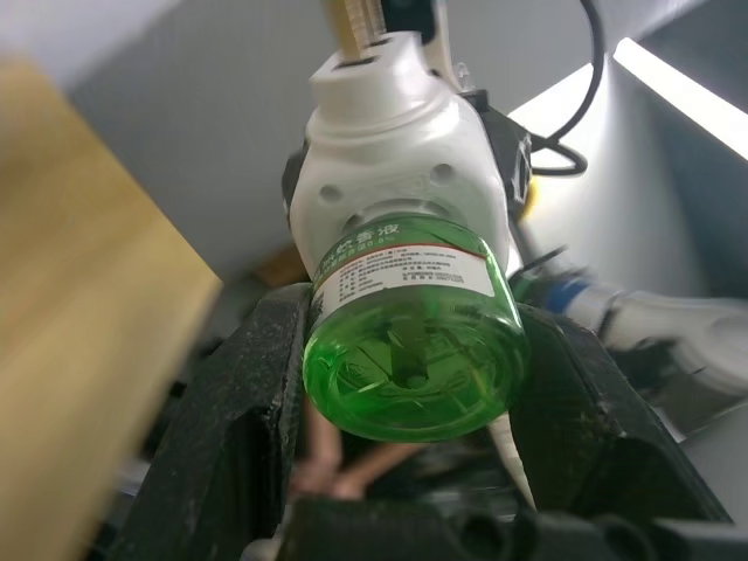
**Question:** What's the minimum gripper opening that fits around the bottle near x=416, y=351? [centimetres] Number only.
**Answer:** 3.7

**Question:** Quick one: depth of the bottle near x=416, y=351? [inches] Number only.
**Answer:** 3.1

